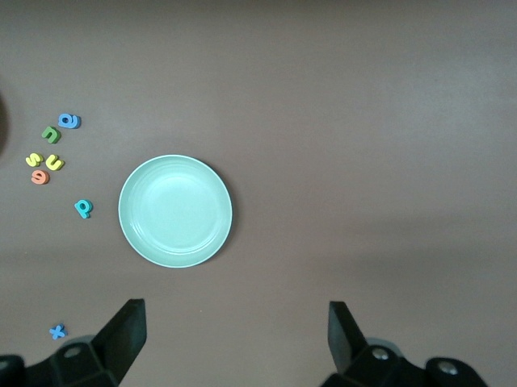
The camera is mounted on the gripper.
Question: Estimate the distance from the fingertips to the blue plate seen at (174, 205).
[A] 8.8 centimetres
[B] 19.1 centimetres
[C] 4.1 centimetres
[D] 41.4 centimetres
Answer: D

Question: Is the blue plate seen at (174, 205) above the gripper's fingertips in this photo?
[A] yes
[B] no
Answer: A

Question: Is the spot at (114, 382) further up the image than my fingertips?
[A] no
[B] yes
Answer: A

